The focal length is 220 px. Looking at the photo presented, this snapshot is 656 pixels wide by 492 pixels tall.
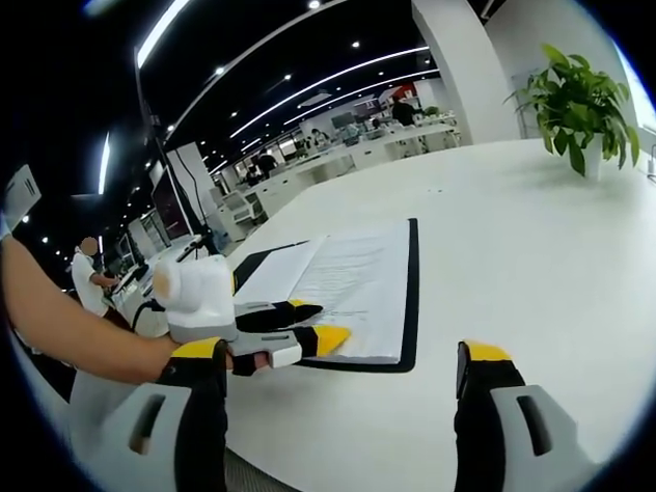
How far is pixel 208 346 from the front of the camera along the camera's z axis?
0.392 ft

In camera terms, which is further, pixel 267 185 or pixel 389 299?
pixel 267 185

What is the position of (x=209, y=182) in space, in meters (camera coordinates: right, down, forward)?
(-2.474, -1.327, 3.945)

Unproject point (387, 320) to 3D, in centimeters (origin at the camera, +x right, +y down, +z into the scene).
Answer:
(6.6, 8.2, 22.8)

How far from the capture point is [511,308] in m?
0.167

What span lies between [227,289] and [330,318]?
0.144 metres

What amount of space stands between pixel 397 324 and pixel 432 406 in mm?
99

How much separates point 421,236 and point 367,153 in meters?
2.175

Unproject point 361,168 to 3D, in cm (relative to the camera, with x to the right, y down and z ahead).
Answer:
(37.8, -88.1, 236.6)

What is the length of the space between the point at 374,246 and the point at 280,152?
588.6 cm

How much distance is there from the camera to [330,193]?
0.907m

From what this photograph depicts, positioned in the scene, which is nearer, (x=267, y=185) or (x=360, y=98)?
(x=267, y=185)

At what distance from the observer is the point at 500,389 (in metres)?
0.069

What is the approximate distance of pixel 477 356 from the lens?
4.17 inches

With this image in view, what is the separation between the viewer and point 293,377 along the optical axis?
0.220m

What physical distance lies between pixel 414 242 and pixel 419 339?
0.627 feet

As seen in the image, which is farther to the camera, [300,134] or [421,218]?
[300,134]

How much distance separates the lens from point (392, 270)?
0.303 meters

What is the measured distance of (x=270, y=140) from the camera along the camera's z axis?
5.409m

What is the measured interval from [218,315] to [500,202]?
494mm

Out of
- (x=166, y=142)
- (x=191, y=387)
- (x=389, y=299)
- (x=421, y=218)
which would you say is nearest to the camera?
(x=191, y=387)

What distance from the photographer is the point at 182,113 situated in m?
2.640

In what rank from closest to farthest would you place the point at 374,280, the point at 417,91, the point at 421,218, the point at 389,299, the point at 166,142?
1. the point at 389,299
2. the point at 374,280
3. the point at 421,218
4. the point at 166,142
5. the point at 417,91
